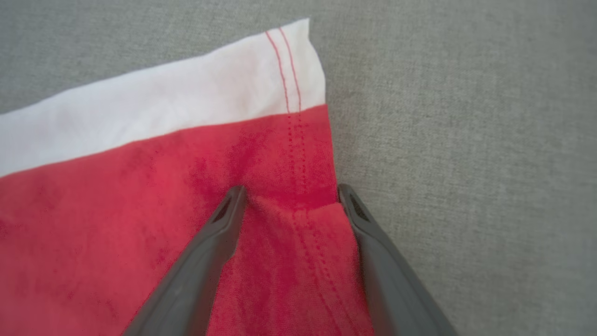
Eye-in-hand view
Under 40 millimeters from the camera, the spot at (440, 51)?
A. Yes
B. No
B
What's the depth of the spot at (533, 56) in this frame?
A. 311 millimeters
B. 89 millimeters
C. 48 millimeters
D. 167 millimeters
B
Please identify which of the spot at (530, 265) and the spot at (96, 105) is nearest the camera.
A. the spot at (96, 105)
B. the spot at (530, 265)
B
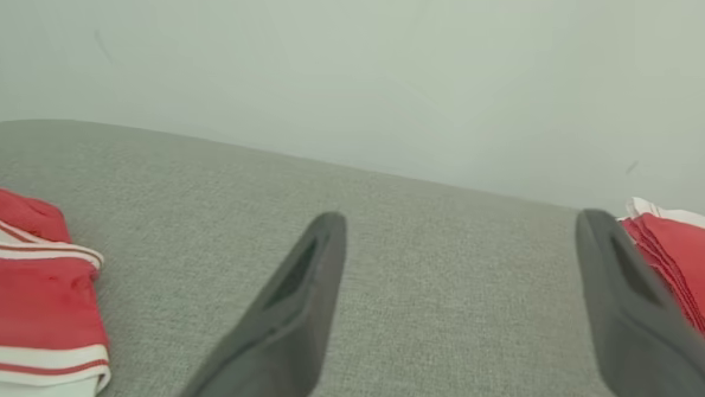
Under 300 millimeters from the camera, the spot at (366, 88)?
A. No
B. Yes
A
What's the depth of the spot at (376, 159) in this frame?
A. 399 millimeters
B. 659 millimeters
B
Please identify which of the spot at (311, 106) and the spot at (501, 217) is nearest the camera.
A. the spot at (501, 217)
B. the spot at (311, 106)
A
